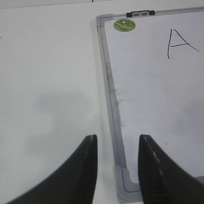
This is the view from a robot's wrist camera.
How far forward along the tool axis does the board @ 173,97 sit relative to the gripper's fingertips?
25.5 cm.
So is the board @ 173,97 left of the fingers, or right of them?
Right.
